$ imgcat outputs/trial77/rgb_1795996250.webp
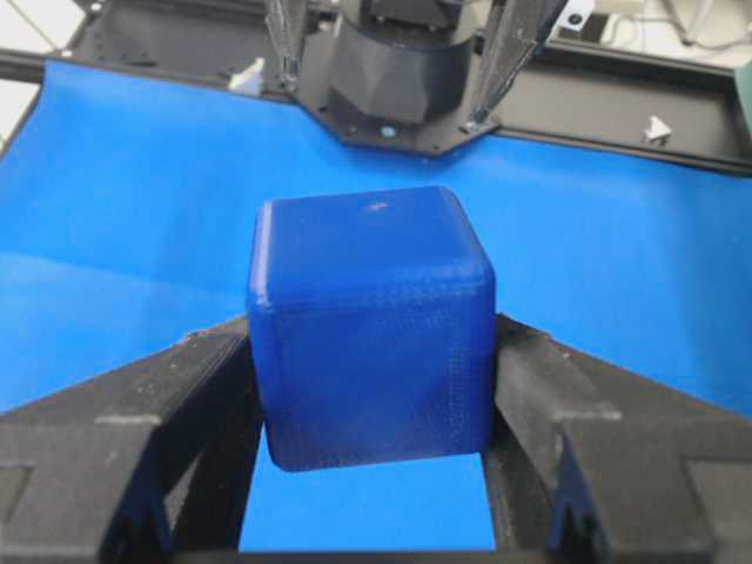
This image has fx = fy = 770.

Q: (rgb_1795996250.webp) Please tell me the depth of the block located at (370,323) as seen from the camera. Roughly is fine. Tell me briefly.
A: It's roughly 11 cm from the lens.
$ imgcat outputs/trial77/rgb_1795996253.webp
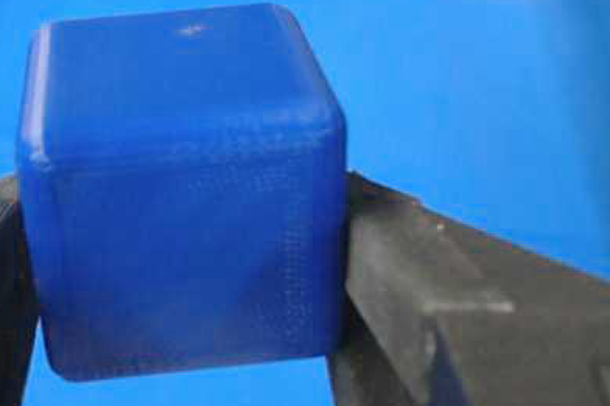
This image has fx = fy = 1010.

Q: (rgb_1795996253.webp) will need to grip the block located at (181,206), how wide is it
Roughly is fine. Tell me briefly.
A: About 4 cm, judging by the image.
